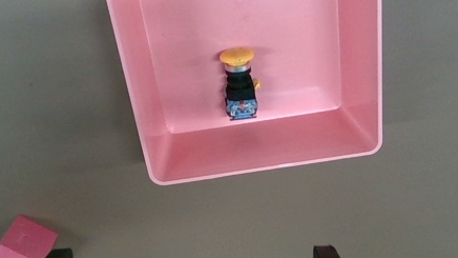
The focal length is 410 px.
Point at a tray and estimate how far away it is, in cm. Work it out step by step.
Position in the image: (360, 8)
Endpoints: (110, 17), (381, 17)
Size in the image = 381 - 110 = 271 px
Actual size ~ 24.4 cm
Distance from the camera = focal length * actual size / size in the image = 410 * 24.4 / 271 = 36.9 cm
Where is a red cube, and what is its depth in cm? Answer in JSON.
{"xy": [19, 251], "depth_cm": 50.8}
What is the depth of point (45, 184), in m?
0.533
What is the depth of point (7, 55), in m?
0.466
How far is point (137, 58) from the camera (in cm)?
41.5
